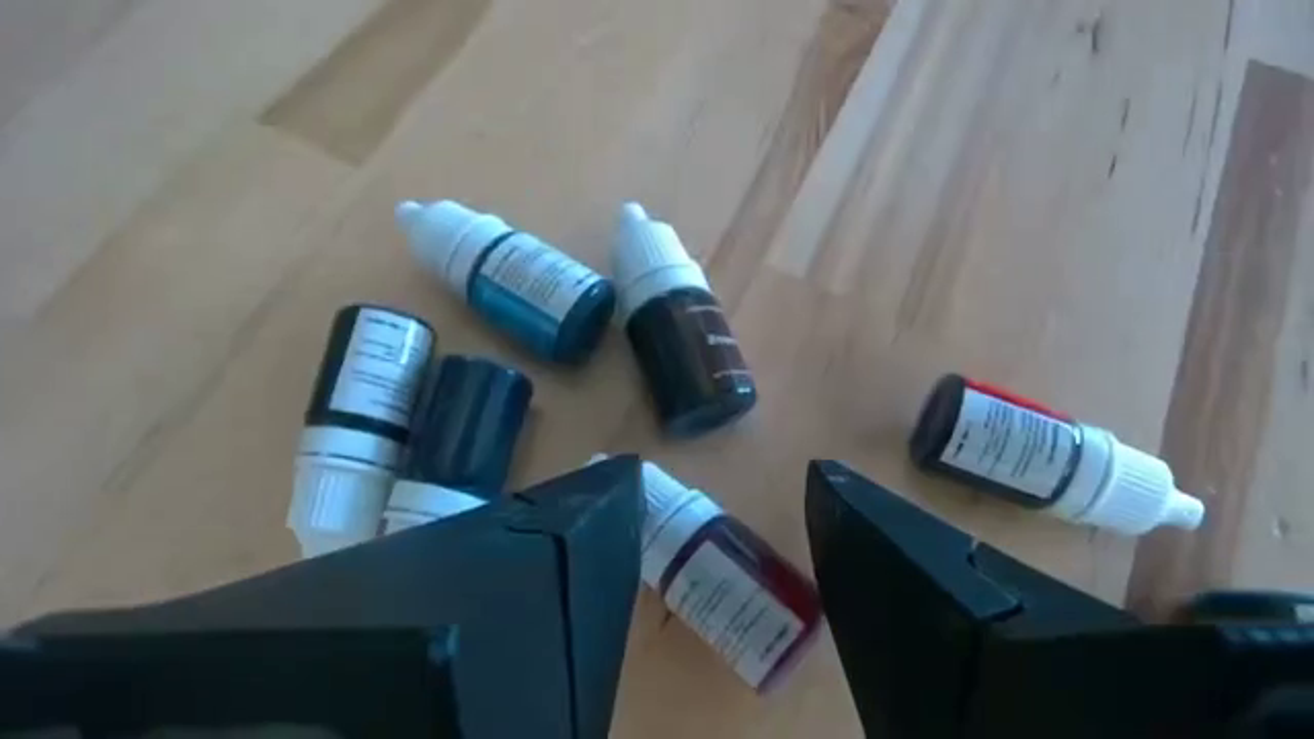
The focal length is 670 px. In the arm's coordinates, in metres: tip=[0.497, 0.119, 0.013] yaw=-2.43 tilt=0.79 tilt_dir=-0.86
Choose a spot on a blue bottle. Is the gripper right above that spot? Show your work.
Blue bottle: pixel (514, 278)
Spot straight below the gripper: (729, 498)
Gap right in the image ≈ -0.040 m
Gap up in the image ≈ 0.040 m
Image right, in the arm's axes = (cos(yaw), sin(yaw)) = (cos(-2.43), sin(-2.43)) = (-0.757, -0.653)
Image up, in the arm's axes = (-sin(yaw), cos(yaw)) = (0.653, -0.757)
Move = gap right × image right + gap up × image up = -0.040 × (-0.757, -0.653) + 0.040 × (0.653, -0.757) = (0.056, -0.004) m
New position = tip + move = (0.497, 0.119) + (0.056, -0.004) = (0.553, 0.115) m
Distance to move = √(0.056² + (-0.004)²) = 0.056 m
Lined up (within 0.02 m)? 0.056 ≥ 0.02, so no
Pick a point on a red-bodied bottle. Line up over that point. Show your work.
Red-bodied bottle: pixel (707, 575)
Spot straight below the gripper: (729, 498)
Gap right in the image ≈ -0.004 m
Gap up in the image ≈ -0.014 m
Image right, in the arm's axes = (cos(yaw), sin(yaw)) = (cos(-2.43), sin(-2.43)) = (-0.757, -0.653)
Image up, in the arm's axes = (-sin(yaw), cos(yaw)) = (0.653, -0.757)
Move = gap right × image right + gap up × image up = -0.004 × (-0.757, -0.653) + (-0.014) × (0.653, -0.757) = (-0.006, 0.013) m
New position = tip + move = (0.497, 0.119) + (-0.006, 0.013) = (0.491, 0.132) m
Distance to move = √((-0.006)² + 0.013²) = 0.014 m
Lined up before moving (within 0.02 m)? 0.014 < 0.02, so yes
